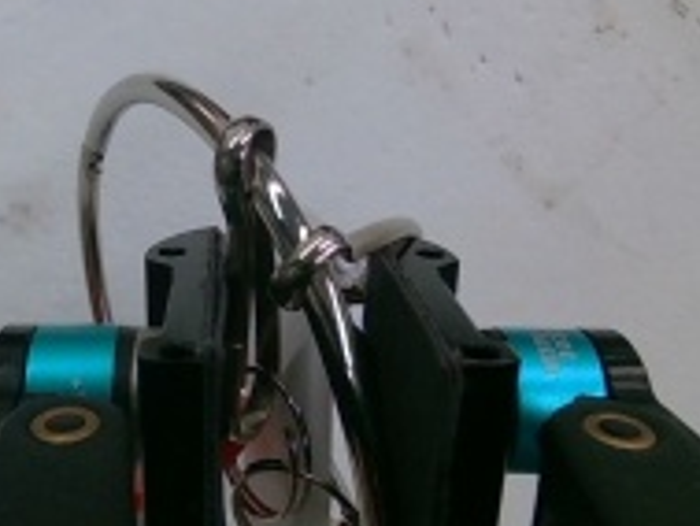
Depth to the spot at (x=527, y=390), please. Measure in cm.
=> 8.5 centimeters
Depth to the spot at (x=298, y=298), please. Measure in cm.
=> 10.4 centimeters
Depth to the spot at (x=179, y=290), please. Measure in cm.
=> 9.1 centimeters
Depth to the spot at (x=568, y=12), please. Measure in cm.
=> 30.3 centimeters
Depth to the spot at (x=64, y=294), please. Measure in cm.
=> 22.8 centimeters
